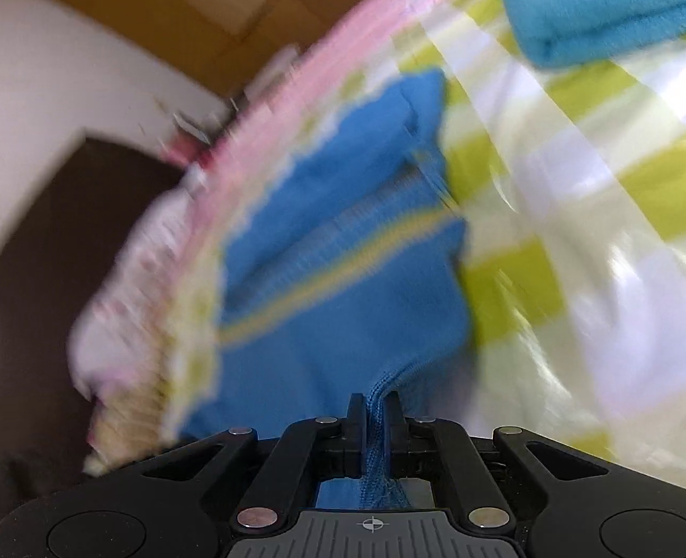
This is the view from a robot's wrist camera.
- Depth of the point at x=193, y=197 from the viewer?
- 111.4 cm
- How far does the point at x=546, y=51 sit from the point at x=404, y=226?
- 16.9 cm
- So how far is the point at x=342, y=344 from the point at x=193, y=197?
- 101.3 cm
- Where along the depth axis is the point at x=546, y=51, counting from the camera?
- 21.6 cm
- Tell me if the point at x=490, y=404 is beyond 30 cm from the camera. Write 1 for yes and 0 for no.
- 0
